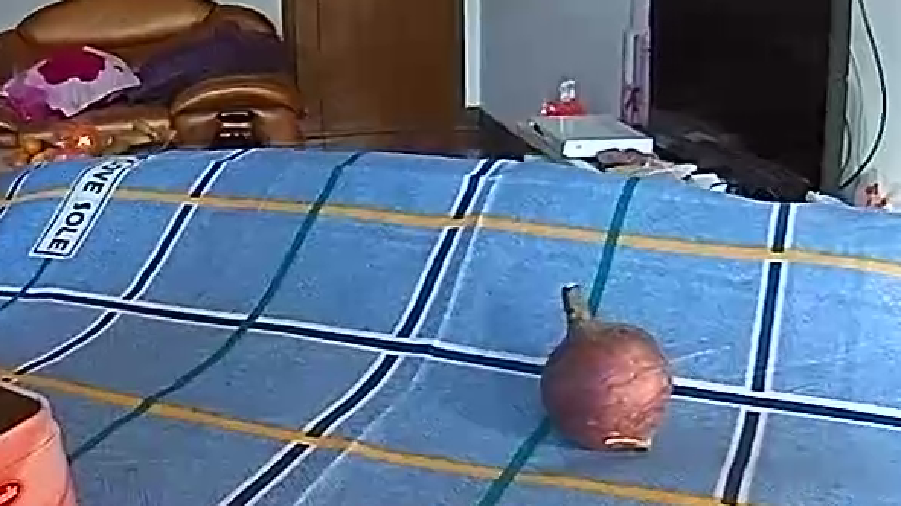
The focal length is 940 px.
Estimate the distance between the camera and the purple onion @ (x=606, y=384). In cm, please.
32.6 cm
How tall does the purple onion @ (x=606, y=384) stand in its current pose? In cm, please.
4.1 cm
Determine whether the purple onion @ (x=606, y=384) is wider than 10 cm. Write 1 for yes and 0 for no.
0
